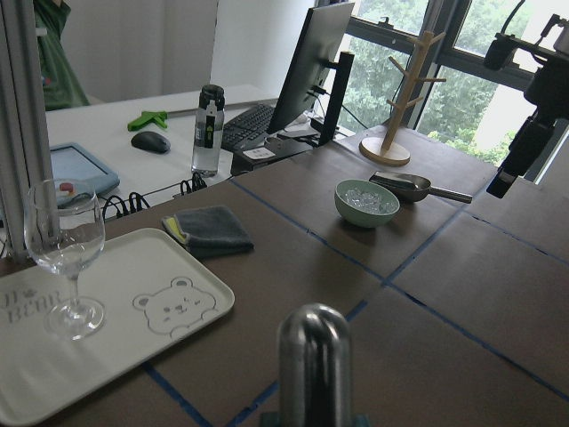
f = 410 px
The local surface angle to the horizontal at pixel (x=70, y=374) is 1 deg.
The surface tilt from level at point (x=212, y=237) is 7 deg.
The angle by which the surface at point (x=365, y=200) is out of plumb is 76 deg.
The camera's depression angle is 37 deg.
